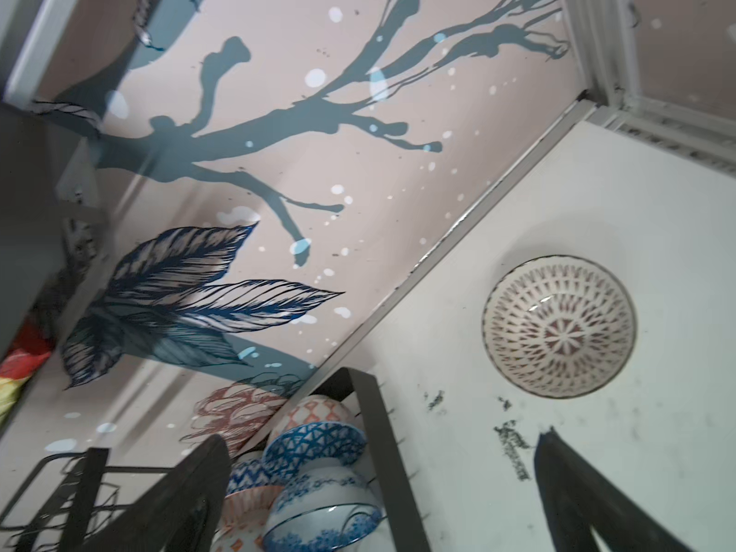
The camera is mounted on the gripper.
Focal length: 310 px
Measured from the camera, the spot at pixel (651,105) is 13.9 inches away.
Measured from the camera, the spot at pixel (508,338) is 11.7 inches away.
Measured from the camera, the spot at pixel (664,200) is 10.8 inches away.
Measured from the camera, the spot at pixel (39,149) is 8.1 inches away.
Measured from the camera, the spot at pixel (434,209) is 17.2 inches away.
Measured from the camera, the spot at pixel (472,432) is 12.5 inches away.
